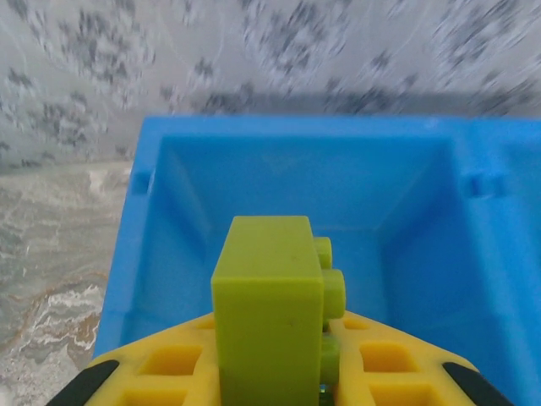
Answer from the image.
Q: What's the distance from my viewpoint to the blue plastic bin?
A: Roughly 0.164 meters from the viewpoint.
